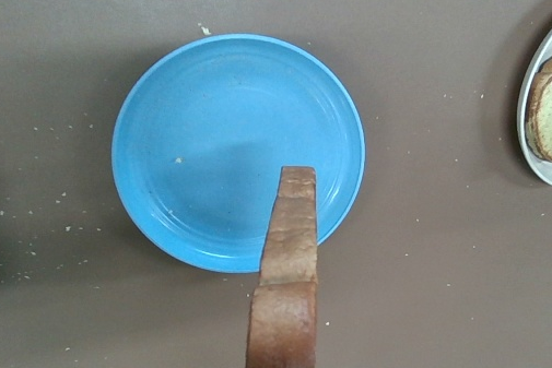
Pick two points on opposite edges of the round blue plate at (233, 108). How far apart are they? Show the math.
True size ≈ 19.2 cm
Edge pixels: (123, 201), (351, 100)
Size in the image = √((351 - 123)² + (201 - 100)²) = 249 px
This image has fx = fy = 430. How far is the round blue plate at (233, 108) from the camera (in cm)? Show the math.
Distance from the camera = focal length × true size / size in the image = 430 × 19.2 / 249 = 33.2 cm
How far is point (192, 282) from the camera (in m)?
0.398
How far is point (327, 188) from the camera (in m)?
0.377
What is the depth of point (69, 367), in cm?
40.3
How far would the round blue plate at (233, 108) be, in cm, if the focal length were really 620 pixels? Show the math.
Distance from the camera = focal length × true size / size in the image = 620 × 19.2 / 249 = 47.8 cm
